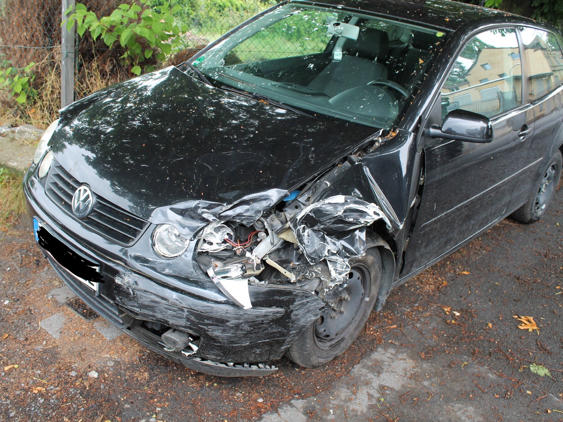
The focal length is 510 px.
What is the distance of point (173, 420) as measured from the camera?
93.5 inches

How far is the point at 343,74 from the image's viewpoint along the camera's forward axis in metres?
3.32

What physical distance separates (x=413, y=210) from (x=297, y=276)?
3.00ft

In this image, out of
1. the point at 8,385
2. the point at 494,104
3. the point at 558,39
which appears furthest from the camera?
the point at 558,39

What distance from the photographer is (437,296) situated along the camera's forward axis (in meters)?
3.74

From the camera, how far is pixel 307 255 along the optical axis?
92.0 inches

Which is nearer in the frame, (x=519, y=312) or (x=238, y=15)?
(x=519, y=312)

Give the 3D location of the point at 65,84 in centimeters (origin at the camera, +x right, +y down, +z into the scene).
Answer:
(-208, -122, 484)

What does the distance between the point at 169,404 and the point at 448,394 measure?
1.51 meters

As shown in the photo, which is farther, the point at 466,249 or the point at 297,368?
the point at 466,249

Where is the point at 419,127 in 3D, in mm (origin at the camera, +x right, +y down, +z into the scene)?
(761, -460, 2807)

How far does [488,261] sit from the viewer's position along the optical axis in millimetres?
4329

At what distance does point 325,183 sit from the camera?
246 cm

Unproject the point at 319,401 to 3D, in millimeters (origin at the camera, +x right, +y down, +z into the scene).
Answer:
(196, 989, 2632)

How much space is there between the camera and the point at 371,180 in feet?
8.40

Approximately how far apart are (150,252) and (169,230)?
0.13 metres

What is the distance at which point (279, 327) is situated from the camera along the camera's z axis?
92.8 inches

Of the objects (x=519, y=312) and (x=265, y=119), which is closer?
(x=265, y=119)

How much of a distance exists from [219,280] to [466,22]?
93.0 inches

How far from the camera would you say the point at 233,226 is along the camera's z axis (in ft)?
7.59

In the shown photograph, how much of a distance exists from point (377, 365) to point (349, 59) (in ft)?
6.50

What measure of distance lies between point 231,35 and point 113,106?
121 centimetres

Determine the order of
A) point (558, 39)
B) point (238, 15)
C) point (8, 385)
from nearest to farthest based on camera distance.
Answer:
point (8, 385), point (558, 39), point (238, 15)
